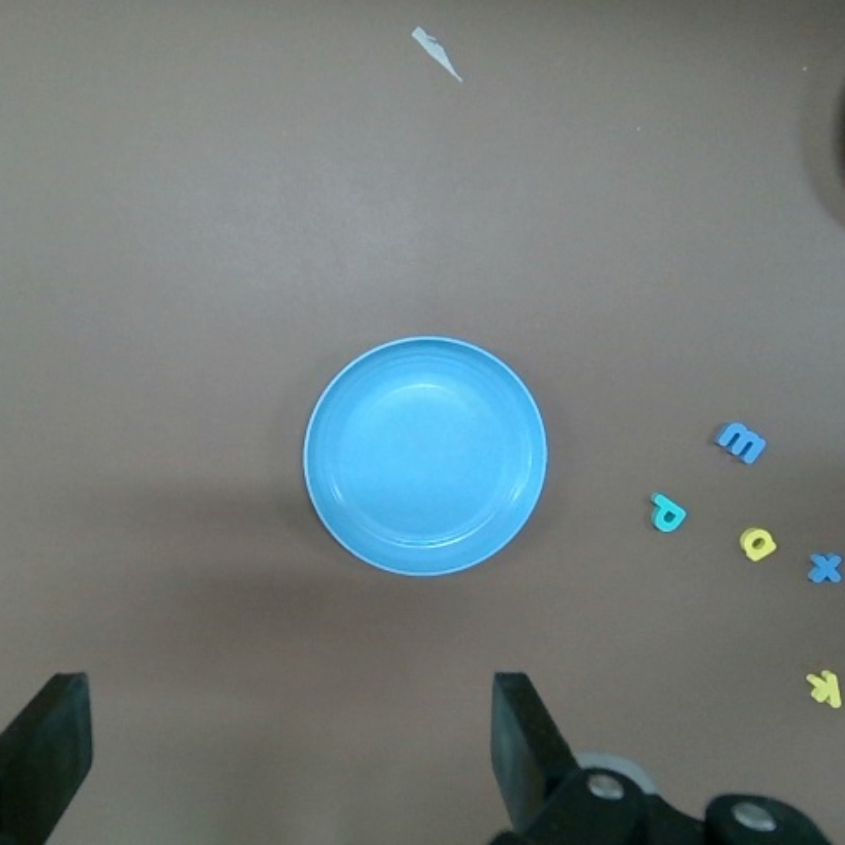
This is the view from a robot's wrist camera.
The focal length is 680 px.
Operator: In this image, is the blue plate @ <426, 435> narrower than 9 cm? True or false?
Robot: False.
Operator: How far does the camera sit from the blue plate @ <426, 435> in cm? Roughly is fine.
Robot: It's 57 cm away.
